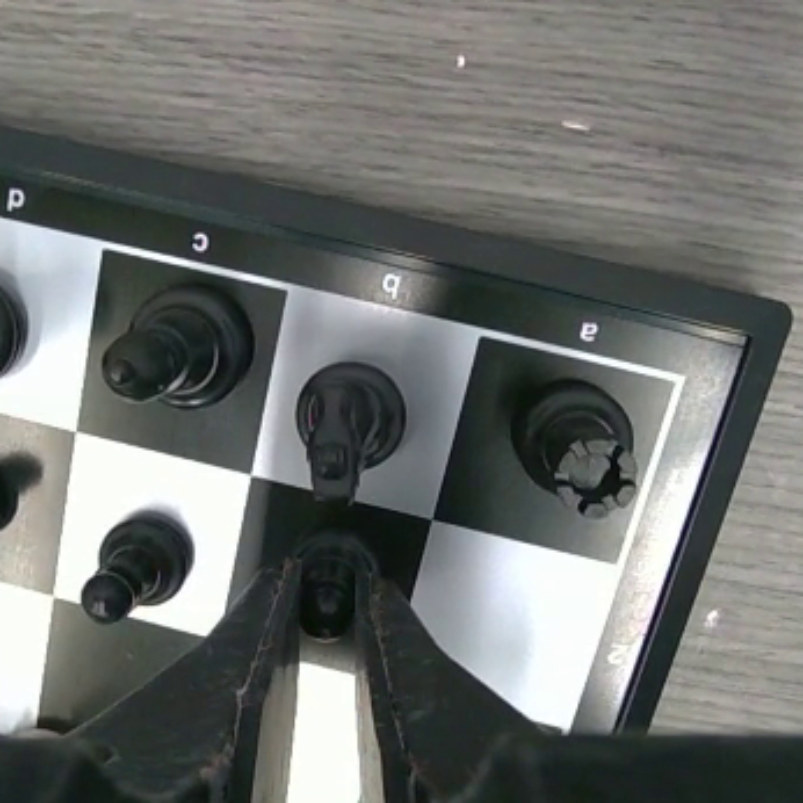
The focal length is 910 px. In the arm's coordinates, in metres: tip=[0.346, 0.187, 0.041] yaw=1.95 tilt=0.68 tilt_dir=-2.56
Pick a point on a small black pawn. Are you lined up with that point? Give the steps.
Small black pawn: at (147, 551)
Where the gripper would land if it went straight down: (323, 595)
Gap right in the picture ≈ -0.031 m
Gap up in the picture ≈ 0.006 m
Picture right, in the arm's axes = (cos(yaw), sin(yaw)) = (cos(1.95), sin(1.95)) = (-0.370, 0.929)
Picture up, in the arm's axes = (-sin(yaw), cos(yaw)) = (-0.929, -0.370)
Move = gap right × picture right + gap up × picture up = -0.031 × (-0.370, 0.929) + 0.006 × (-0.929, -0.370) = (0.006, -0.031) m
Target = tip + move = (0.346, 0.187) + (0.006, -0.031) = (0.352, 0.156) m
Length of the move = √(0.006² + (-0.031)²) = 0.032 m
Lined up (within 0.02 m)? 0.032 ≥ 0.02, so no
